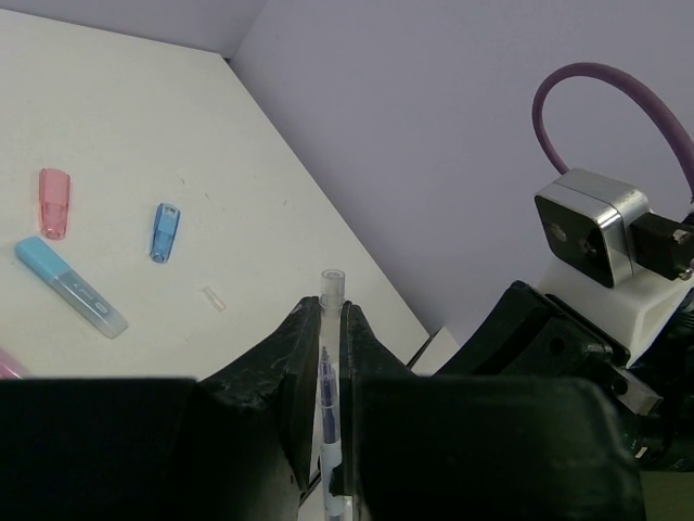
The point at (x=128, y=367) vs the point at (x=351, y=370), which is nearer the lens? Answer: point at (x=351, y=370)
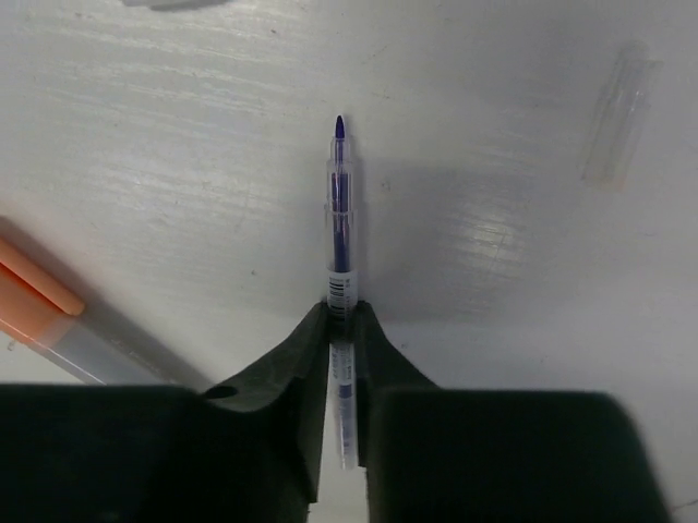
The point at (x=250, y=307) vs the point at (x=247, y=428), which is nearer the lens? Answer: point at (x=247, y=428)
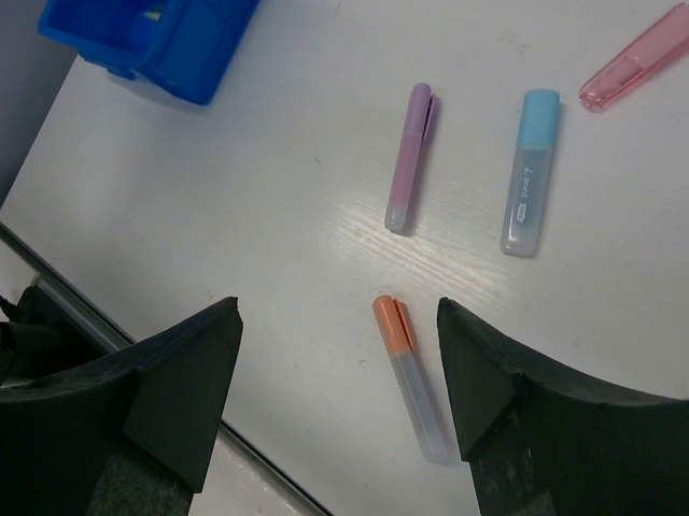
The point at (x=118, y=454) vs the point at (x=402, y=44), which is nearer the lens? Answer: point at (x=118, y=454)
